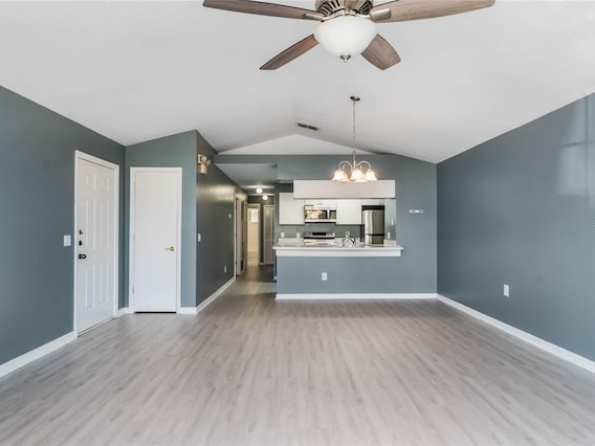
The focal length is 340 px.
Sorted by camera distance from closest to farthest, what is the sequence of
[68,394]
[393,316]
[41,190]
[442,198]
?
[68,394] < [41,190] < [393,316] < [442,198]

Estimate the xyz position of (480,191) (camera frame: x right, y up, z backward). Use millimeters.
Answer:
(2371, 415, -4484)

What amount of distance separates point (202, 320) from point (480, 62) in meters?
4.04

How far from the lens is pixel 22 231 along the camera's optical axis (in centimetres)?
295

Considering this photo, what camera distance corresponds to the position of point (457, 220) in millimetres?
5120

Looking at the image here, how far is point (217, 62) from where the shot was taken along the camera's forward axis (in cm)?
307

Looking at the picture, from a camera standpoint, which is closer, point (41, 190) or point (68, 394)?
point (68, 394)

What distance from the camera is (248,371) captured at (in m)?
2.86

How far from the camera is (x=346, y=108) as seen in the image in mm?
4275

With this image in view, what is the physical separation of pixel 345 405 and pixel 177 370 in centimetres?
145

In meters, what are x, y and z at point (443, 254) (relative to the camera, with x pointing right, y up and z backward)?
(2.37, -0.52, -5.59)

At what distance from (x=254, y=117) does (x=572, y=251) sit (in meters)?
3.80

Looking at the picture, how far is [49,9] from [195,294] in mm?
3567

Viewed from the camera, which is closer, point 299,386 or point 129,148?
point 299,386

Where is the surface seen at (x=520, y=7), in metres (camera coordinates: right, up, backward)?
(1.33, 1.28, -2.06)

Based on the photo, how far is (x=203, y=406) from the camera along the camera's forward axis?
7.52 ft

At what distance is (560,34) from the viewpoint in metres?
2.22

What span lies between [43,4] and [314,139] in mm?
4285

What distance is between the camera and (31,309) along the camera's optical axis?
3050 mm

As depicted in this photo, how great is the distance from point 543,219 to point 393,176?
275 centimetres

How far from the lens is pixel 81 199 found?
3.82 metres

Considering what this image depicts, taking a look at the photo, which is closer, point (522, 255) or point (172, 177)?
point (522, 255)

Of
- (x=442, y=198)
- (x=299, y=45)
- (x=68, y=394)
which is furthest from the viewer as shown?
(x=442, y=198)
